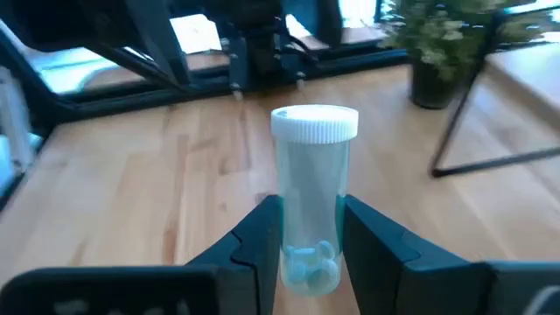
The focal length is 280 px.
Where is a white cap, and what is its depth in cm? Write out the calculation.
Position in the image: (306, 123)
Edge pixels: (271, 124), (357, 124)
Size in the image = 357 − 271 = 86 px
Real size ≈ 2.7 cm
Depth = focal length × real size ÷ size in the image = 280 × 2.7 ÷ 86 = 8.8 cm
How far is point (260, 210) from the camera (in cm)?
9.0
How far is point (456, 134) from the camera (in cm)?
37.0
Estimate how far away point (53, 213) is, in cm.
34.2
